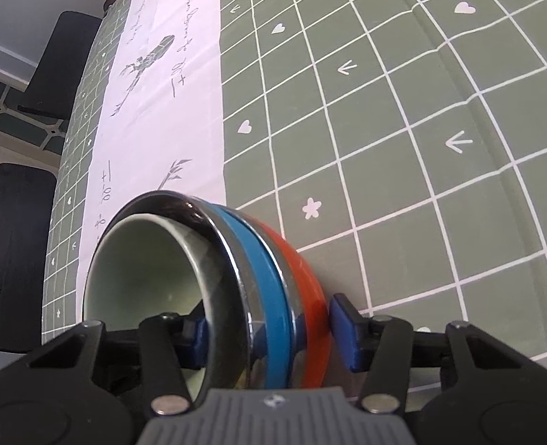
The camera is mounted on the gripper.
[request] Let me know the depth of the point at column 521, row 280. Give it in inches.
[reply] 5.4 in.
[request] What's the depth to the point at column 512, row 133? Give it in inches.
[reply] 6.1 in.
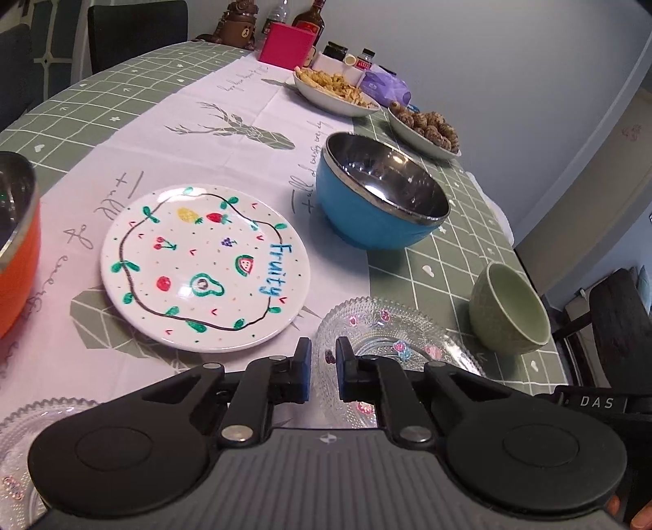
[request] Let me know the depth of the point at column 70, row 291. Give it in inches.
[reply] 5.4 in.
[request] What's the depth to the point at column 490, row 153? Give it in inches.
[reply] 41.3 in.
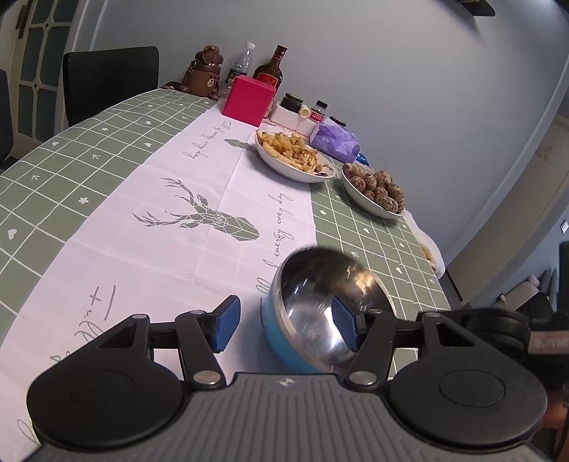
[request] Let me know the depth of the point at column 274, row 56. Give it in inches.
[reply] 28.3 in.
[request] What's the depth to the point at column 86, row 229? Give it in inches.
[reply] 8.8 in.
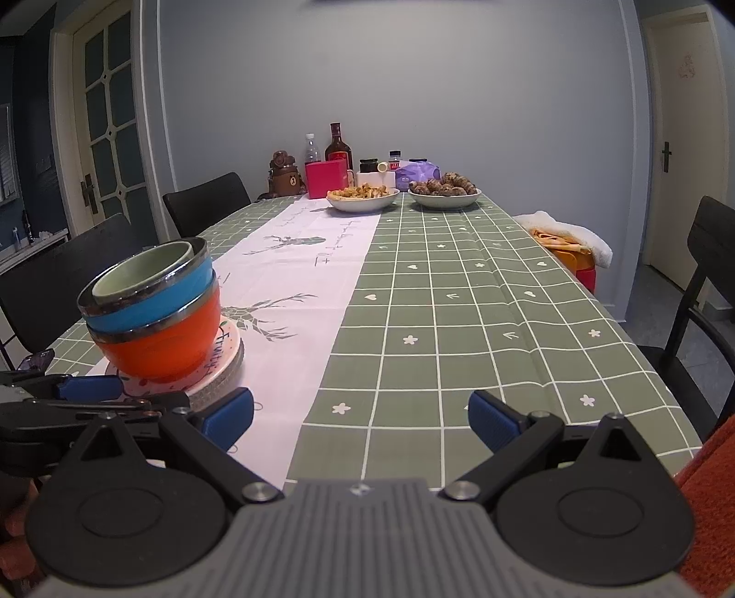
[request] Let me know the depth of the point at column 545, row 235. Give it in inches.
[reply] 39.4 in.
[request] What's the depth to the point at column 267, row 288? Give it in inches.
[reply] 18.4 in.
